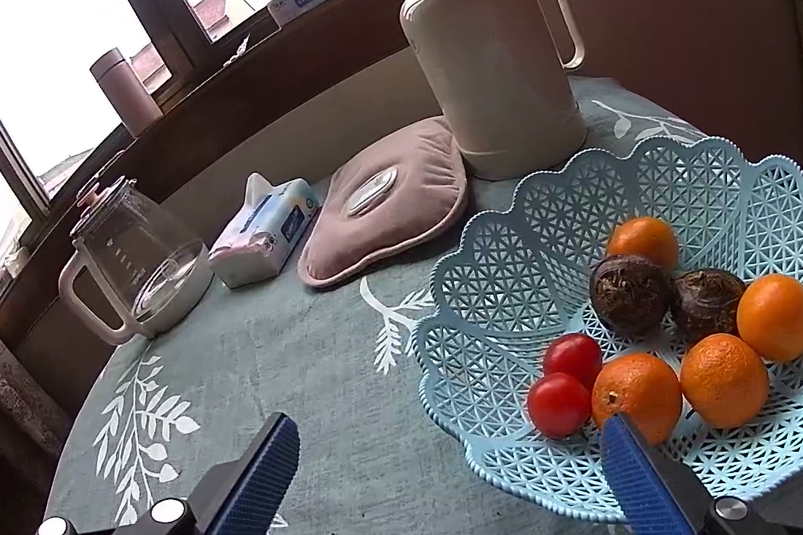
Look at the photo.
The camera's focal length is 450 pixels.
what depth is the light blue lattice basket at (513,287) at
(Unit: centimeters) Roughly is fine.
about 25cm
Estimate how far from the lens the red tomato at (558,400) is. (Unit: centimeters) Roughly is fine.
about 18cm
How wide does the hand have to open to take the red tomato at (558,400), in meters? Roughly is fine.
about 0.03m
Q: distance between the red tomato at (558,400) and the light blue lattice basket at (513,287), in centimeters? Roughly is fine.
about 9cm
